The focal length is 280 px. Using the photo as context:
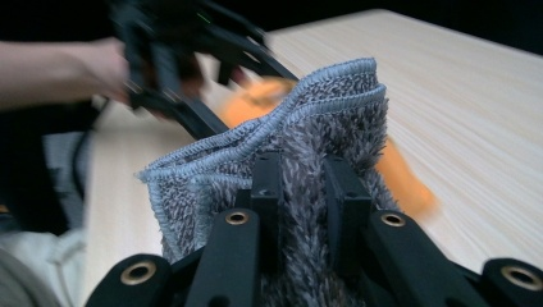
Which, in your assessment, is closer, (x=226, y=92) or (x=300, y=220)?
(x=300, y=220)

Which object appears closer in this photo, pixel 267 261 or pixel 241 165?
pixel 267 261

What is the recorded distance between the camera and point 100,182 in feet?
0.868

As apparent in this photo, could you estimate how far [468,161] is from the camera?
252 mm

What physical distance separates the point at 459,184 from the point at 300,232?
214 millimetres

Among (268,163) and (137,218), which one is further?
(137,218)

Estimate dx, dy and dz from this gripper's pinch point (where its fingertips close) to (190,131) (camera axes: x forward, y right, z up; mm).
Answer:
(59, -59, 20)

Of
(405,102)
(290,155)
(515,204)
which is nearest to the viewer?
(290,155)

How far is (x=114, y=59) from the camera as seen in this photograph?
244 mm

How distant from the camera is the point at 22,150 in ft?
1.169

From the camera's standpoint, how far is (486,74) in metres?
0.371

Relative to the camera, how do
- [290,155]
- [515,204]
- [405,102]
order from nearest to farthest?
[290,155], [515,204], [405,102]

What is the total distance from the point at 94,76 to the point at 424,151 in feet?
1.053

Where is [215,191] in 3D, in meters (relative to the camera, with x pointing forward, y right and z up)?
(0.096, -0.019, -0.013)

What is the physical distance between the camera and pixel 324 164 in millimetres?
90

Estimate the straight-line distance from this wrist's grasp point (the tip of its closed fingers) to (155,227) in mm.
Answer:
157

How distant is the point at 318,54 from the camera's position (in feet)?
1.501

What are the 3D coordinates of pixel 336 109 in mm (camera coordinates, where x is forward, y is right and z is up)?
(94, 22, 15)

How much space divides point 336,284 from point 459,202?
0.193 metres

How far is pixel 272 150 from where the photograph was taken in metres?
0.098

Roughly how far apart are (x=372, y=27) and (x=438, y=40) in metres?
0.125

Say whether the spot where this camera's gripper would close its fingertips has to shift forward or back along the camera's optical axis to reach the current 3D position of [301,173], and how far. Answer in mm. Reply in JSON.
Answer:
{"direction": "back", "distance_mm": 24}

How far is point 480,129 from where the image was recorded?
0.934 feet

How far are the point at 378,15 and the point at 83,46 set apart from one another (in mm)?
564

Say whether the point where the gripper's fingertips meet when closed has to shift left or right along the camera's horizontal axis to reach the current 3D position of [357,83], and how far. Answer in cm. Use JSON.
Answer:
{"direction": "right", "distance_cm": 2.1}

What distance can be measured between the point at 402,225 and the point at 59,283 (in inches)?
13.31

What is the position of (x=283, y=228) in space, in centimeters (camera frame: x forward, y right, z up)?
(7.8, 0.4, -2.1)
